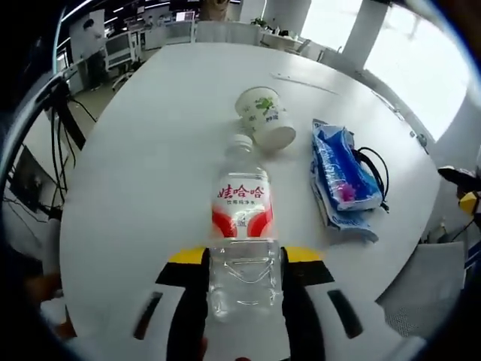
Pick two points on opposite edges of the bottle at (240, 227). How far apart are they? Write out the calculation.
Physical size: about 3.9 cm
Edge pixels: (213, 227), (273, 227)
Size in the image = 273 - 213 = 60 px
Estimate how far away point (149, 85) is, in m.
0.293
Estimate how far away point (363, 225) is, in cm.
16.0
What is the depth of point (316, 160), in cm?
20.9
